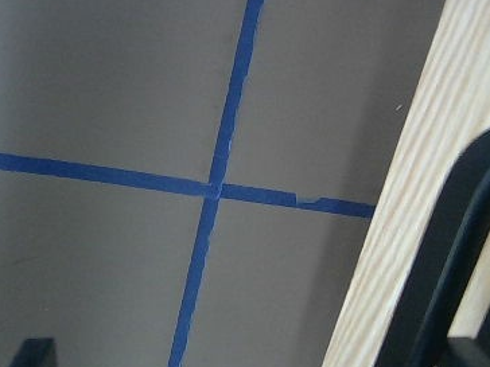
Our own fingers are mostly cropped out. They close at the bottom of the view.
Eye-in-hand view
Please state the horizontal and vertical adjustment that aligns the gripper's axis with the handle @ [431, 284]. [centimetres] Just the number. Use signs: + is right and down.
Answer: (3.7, -2.7)
